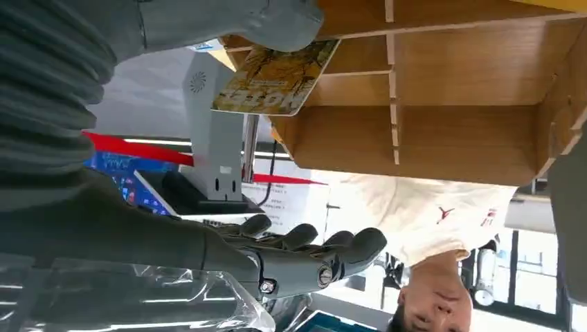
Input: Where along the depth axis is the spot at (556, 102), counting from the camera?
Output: 194 mm
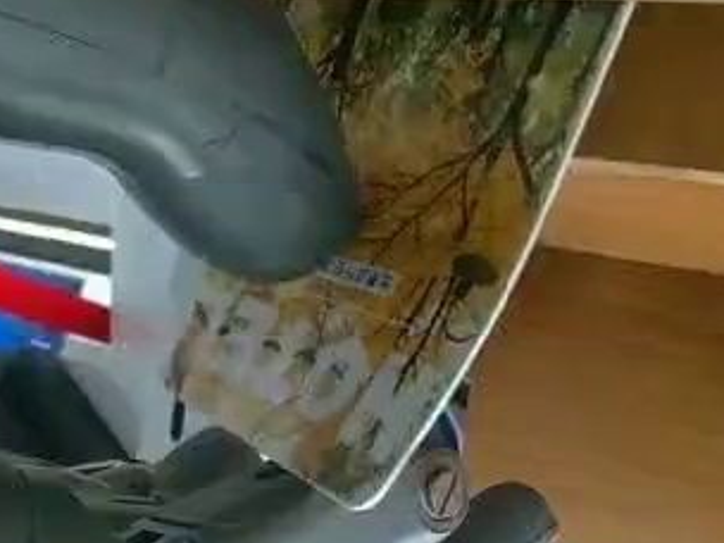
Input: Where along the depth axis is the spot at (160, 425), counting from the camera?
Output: 1132 mm
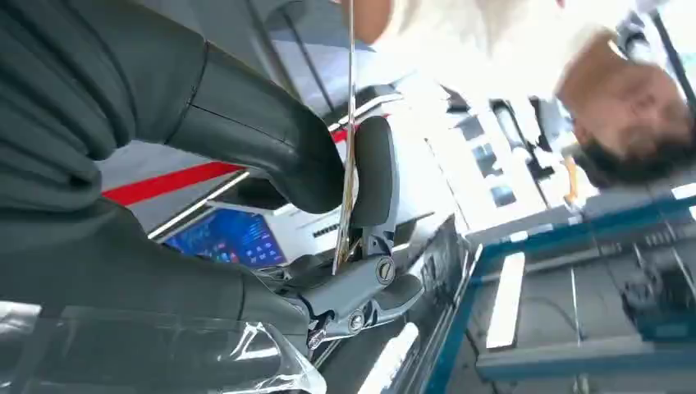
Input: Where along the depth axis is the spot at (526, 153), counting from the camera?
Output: 1833 mm
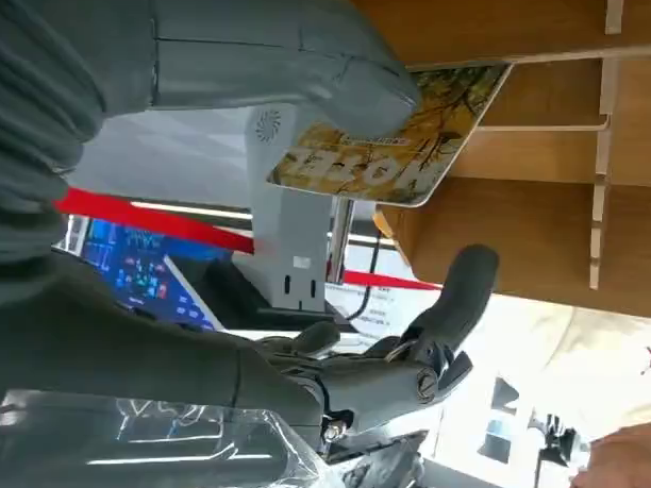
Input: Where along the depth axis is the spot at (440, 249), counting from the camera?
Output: 258 mm
